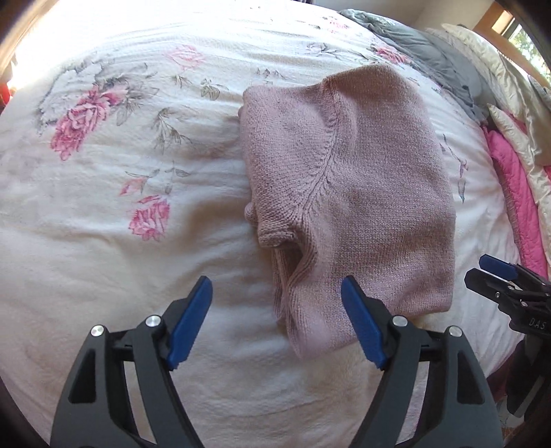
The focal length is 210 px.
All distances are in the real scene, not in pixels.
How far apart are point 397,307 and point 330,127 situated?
0.18m

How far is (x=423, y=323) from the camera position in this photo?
0.19 metres

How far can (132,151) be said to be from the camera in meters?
0.17

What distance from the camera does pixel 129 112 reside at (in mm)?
175

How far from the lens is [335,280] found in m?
0.15

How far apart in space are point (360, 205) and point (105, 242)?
21.8 centimetres

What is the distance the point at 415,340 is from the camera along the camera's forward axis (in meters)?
0.06

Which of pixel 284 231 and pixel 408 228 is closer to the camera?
pixel 284 231

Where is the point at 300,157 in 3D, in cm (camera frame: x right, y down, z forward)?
(1.8, -5.3, 15.7)

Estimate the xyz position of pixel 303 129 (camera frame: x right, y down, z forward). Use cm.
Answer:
(2.3, -8.6, 17.0)

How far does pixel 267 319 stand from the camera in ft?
0.55

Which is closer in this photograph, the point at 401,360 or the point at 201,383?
the point at 401,360

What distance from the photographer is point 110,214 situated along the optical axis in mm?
144

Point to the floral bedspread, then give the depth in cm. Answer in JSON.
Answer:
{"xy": [103, 214], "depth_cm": 14.2}

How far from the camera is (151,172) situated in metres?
0.17

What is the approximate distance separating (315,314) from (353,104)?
0.20m

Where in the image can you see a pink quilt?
(513,179)

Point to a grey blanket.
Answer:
(413, 48)

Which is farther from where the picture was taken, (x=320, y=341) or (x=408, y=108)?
(x=408, y=108)

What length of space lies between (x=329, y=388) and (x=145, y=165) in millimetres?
281

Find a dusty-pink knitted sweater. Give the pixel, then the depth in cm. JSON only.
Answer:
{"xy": [344, 193], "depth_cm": 16.3}
